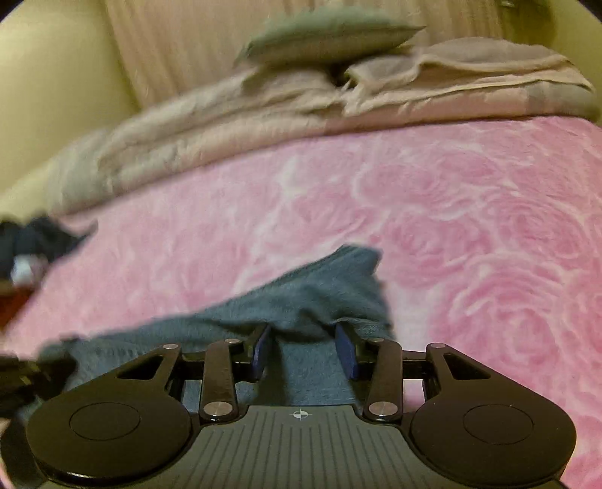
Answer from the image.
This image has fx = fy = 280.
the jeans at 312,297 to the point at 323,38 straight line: 0.58 m
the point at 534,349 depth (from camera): 0.13 m
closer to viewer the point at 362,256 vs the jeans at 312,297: The jeans at 312,297
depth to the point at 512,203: 0.24 m
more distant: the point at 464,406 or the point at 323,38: The point at 323,38
